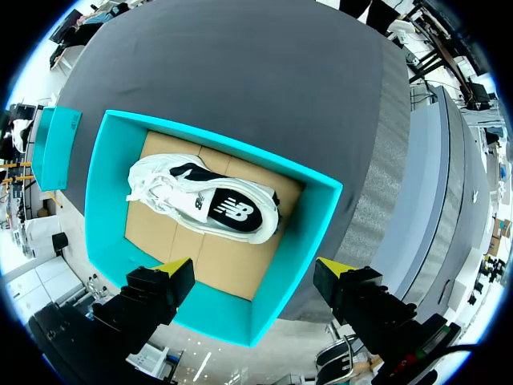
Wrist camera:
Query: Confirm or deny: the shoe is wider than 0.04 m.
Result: Yes.
